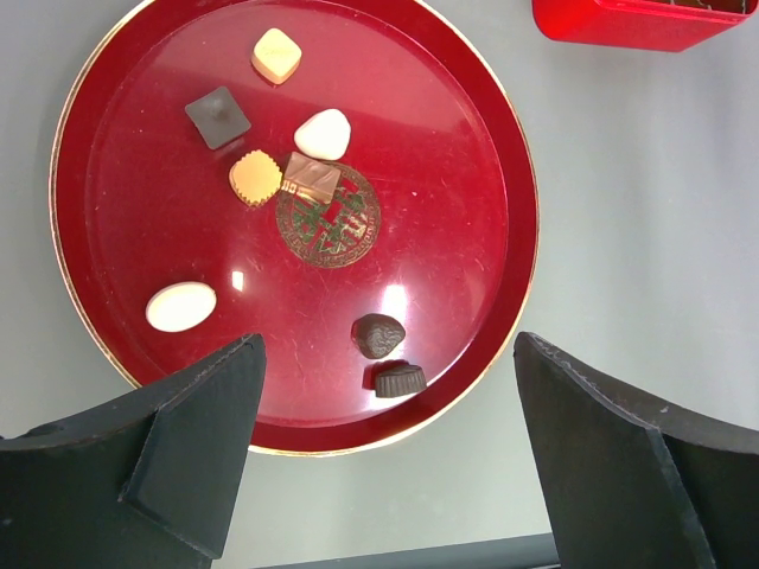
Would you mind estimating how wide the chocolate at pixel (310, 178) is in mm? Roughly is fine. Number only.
32
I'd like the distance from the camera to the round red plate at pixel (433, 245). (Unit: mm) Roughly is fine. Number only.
333
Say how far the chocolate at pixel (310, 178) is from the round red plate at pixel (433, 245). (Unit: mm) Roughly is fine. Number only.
101
